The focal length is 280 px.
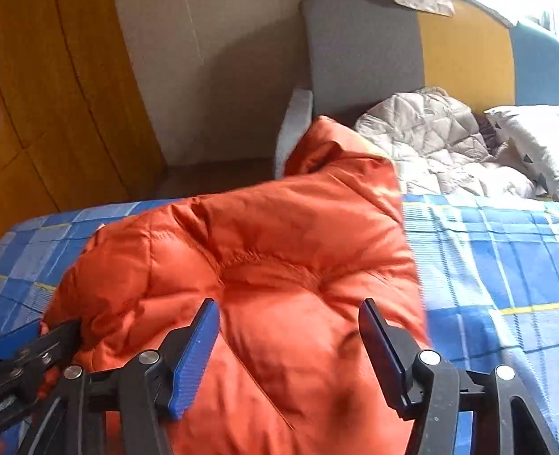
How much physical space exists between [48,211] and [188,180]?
2.472ft

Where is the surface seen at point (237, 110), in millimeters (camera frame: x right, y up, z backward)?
(-197, 544, -1204)

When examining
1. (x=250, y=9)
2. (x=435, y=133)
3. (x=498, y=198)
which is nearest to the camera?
(x=498, y=198)

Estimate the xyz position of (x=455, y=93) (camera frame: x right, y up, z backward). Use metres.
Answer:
(0.565, 0.440, -0.688)

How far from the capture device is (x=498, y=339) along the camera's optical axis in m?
0.176

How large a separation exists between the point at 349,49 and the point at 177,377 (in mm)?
891

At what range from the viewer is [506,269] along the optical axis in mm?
226

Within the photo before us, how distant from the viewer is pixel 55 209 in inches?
31.07

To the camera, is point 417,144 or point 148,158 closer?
point 417,144

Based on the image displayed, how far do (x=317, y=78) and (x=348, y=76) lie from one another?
9.5cm

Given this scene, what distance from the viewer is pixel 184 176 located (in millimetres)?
1429

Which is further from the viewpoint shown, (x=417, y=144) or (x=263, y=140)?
(x=263, y=140)

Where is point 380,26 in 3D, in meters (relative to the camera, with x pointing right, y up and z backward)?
(0.301, 0.616, -0.638)

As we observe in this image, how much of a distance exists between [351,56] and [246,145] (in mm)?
730

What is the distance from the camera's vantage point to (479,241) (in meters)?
0.260

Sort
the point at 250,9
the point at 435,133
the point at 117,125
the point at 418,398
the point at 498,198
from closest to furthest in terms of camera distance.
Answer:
the point at 418,398
the point at 498,198
the point at 435,133
the point at 250,9
the point at 117,125

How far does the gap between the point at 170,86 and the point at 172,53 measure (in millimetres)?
173

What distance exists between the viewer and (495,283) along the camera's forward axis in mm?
217

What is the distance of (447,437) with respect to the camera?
4.1 centimetres

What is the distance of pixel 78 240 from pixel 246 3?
42.04 inches

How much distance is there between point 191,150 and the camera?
1403 mm

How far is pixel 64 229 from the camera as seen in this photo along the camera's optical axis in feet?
1.428
